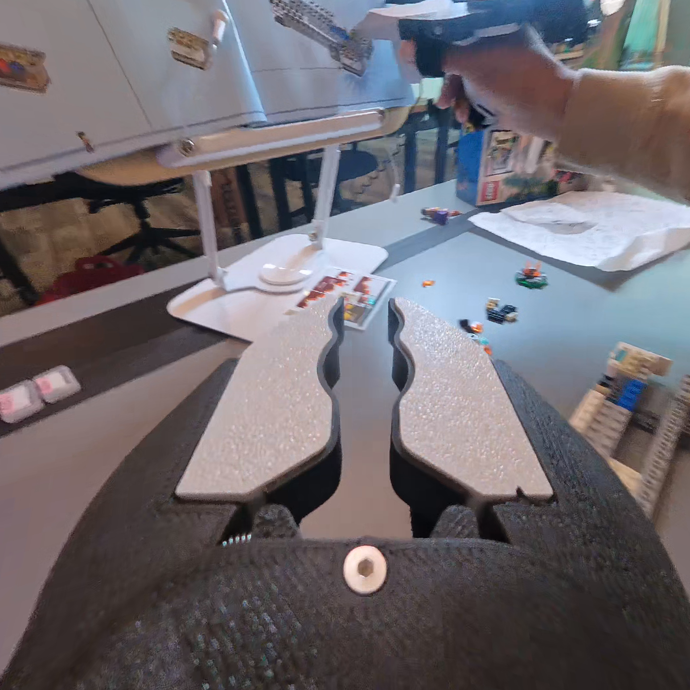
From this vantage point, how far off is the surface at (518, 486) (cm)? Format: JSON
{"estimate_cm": 6.5}

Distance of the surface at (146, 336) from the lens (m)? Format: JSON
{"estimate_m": 0.352}

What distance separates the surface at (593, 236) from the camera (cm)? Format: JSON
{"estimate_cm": 44.5}

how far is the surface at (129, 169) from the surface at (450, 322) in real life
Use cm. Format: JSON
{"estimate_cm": 27.4}

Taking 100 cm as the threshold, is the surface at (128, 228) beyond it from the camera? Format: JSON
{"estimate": true}

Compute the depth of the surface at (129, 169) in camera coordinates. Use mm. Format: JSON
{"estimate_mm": 236}

